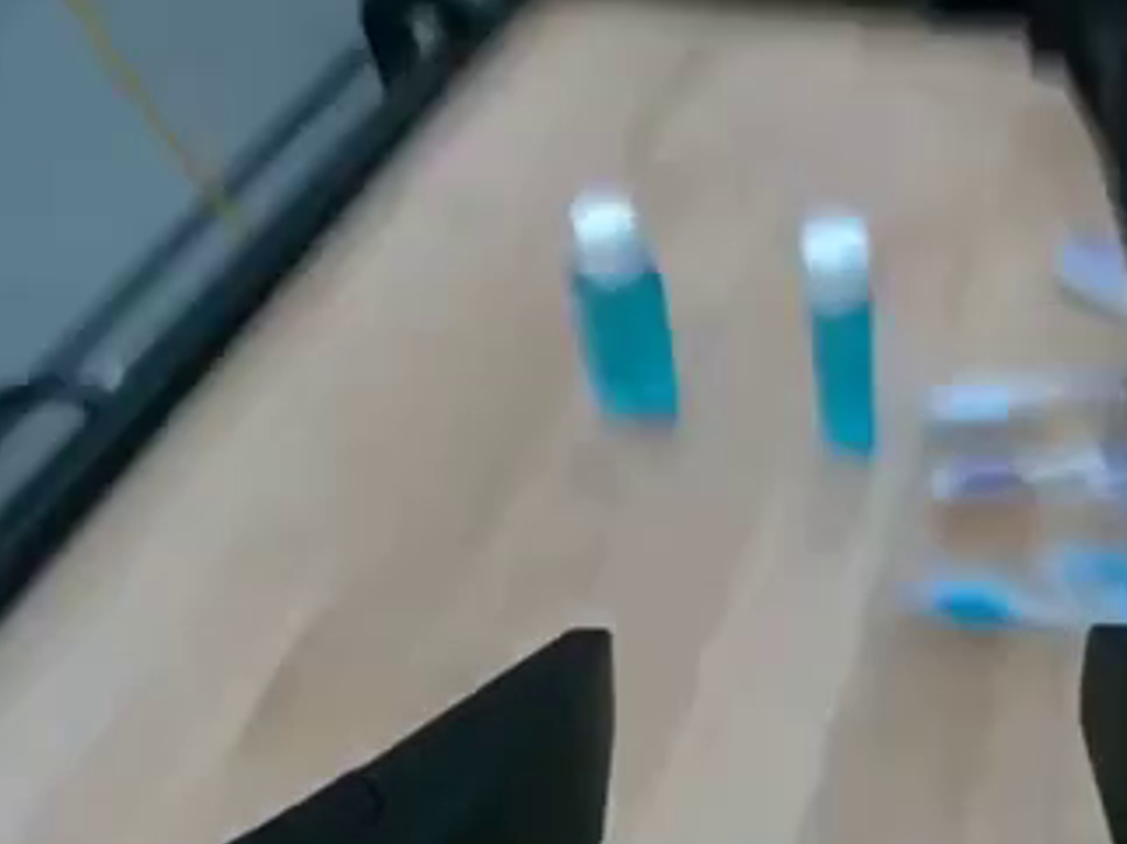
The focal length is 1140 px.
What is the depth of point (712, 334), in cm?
47.7
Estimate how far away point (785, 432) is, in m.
0.437
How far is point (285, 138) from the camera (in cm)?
221.5
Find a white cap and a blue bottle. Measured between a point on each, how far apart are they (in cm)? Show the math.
White cap: at (834, 243), depth ≈ 37.1 cm
Blue bottle: at (614, 274), depth ≈ 39.8 cm
Difference in the image plane ≈ 7.5 cm
Depth difference = 39.8 − 37.1 = 2.7 cm
Distance = √(difference in the image plane² + depth difference²) = √(7.5² + 2.7²) = 8.0 cm
